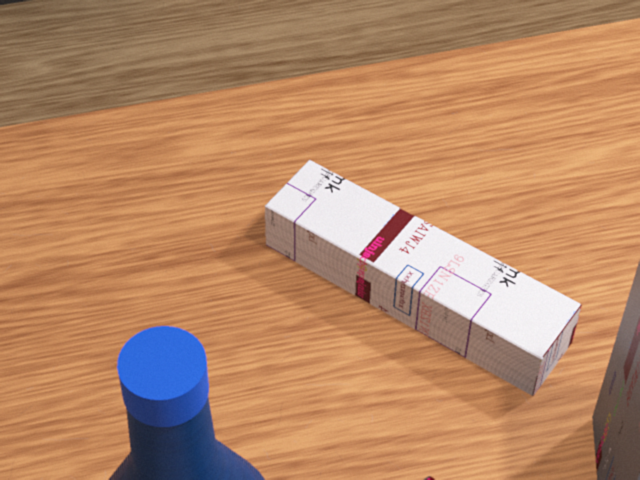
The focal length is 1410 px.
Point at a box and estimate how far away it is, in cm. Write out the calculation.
Pixel: (422, 276)
Endpoints: (278, 192), (563, 354)
Span in the image = √((563 − 278)² + (354 − 192)²) = 328 px
Real span ≈ 19.9 cm
Distance from the camera = focal length × real span ÷ span in the image = 1410 × 19.9 ÷ 328 = 85.5 cm
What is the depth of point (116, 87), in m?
2.313
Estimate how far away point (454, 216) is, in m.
0.908
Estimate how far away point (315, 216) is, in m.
0.855
